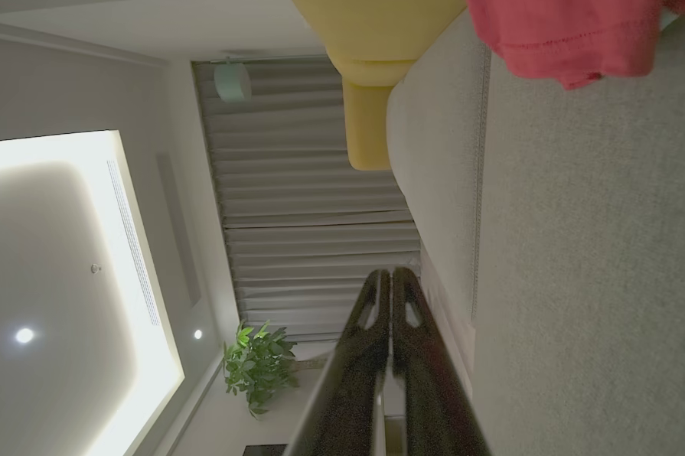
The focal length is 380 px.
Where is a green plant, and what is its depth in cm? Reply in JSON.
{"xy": [259, 359], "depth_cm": 333.9}
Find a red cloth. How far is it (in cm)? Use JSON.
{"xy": [568, 1], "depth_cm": 16.0}
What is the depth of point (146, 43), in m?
2.434
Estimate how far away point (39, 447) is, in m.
1.776
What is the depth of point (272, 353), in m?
3.443
